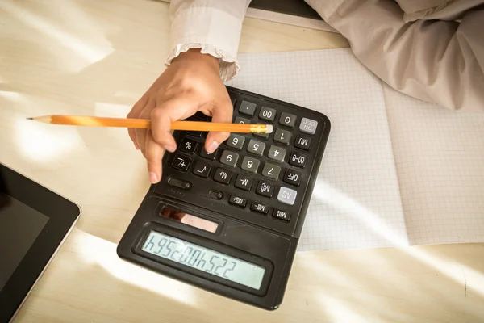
the calculator display screen at [204, 258] estimated length:
10 cm
3D dist the graph paper sheet at [348, 148] to the black calculator at [233, 203]:
11 cm
the black calculator at [233, 203] width (real):
13 cm
the orange pencil at [148, 124] major axis length:
19 cm
camera depth of the orange pencil at [148, 124]:
41 cm
